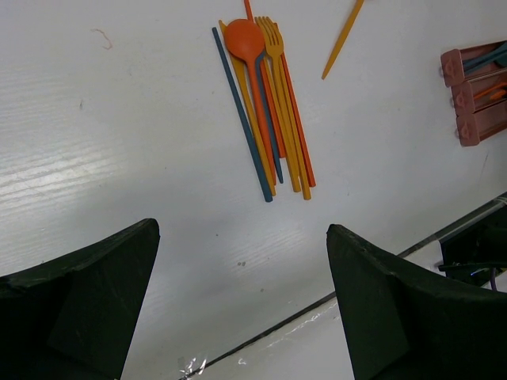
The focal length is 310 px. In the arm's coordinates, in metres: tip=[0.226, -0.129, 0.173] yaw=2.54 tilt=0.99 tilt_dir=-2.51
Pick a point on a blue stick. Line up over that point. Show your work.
Blue stick: pixel (254, 152)
Spot straight below the gripper: (169, 214)
Offset right in the image ≈ 0.088 m
Offset up in the image ≈ 0.065 m
Image right, in the arm's axes = (cos(yaw), sin(yaw)) = (cos(2.54), sin(2.54)) = (-0.824, 0.566)
Image up, in the arm's axes = (-sin(yaw), cos(yaw)) = (-0.566, -0.824)
Move = offset right · image right + offset up · image up = 0.088 · (-0.824, 0.566) + 0.065 · (-0.566, -0.824) = (-0.109, -0.004) m
Target = tip + move = (0.226, -0.129) + (-0.109, -0.004) = (0.117, -0.133) m
Distance to move = √((-0.109)² + (-0.004)²) = 0.109 m
Lined up before moving (within 0.02 m)? 0.109 ≥ 0.02, so no
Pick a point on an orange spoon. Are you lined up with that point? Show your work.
Orange spoon: pixel (243, 37)
Spot straight below the gripper: (169, 214)
Offset right in the image ≈ 0.065 m
Offset up in the image ≈ 0.176 m
Image right, in the arm's axes = (cos(yaw), sin(yaw)) = (cos(2.54), sin(2.54)) = (-0.824, 0.566)
Image up, in the arm's axes = (-sin(yaw), cos(yaw)) = (-0.566, -0.824)
Move = offset right · image right + offset up · image up = 0.065 · (-0.824, 0.566) + 0.176 · (-0.566, -0.824) = (-0.153, -0.108) m
Target = tip + move = (0.226, -0.129) + (-0.153, -0.108) = (0.073, -0.237) m
Distance to move = √((-0.153)² + (-0.108)²) = 0.187 m
Lined up (within 0.02 m)? 0.187 ≥ 0.02, so no
